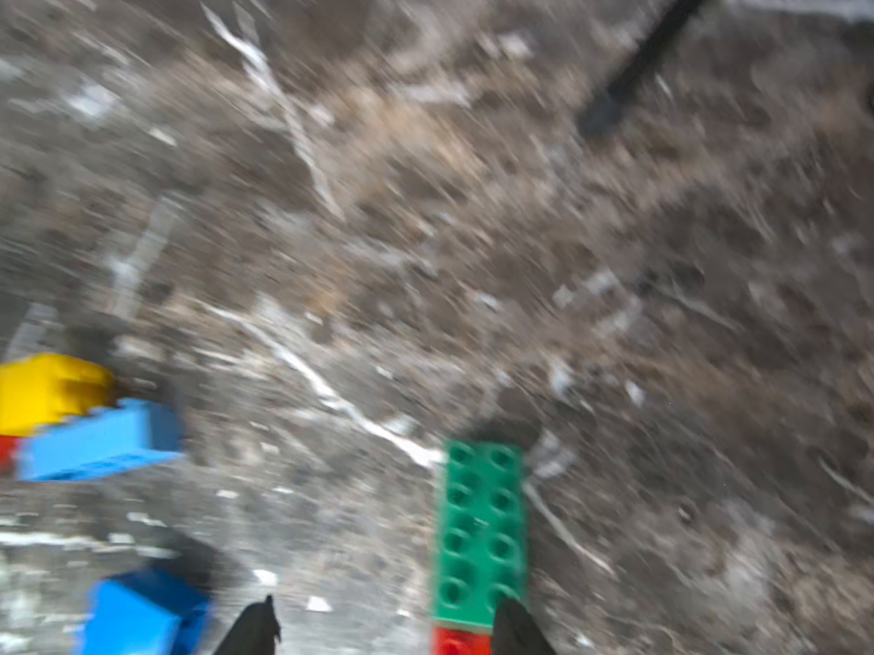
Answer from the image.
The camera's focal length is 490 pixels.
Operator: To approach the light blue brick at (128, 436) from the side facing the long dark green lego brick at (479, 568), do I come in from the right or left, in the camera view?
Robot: right
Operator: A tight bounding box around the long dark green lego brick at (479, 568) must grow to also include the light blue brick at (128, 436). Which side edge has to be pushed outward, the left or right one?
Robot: left
